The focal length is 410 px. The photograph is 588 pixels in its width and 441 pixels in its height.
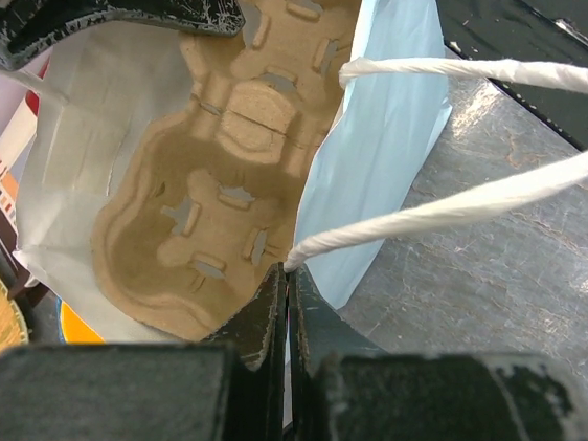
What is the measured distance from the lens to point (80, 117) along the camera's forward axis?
8.43 inches

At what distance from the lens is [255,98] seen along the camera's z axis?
0.641 feet

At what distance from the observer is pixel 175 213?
0.713ft

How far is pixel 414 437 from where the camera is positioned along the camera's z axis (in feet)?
0.097

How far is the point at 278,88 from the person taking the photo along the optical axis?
0.209m

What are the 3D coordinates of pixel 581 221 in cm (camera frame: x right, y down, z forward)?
(23.4, 0.1, 33.1)

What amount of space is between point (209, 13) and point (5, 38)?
0.096m

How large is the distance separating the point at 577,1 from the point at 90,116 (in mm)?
383

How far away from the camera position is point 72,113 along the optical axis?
0.691 feet

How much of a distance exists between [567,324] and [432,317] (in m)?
0.106

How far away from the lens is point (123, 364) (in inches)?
1.30

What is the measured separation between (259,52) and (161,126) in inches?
2.79

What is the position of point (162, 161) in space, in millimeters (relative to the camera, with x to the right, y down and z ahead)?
(-65, -29, 202)

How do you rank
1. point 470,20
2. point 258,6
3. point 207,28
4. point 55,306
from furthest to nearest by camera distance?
point 55,306, point 470,20, point 258,6, point 207,28

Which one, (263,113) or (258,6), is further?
(258,6)

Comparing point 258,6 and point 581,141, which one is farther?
point 581,141

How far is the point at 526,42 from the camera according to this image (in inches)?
13.75

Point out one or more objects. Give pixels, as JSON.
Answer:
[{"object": "pale blue bag", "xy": [392, 126]}]
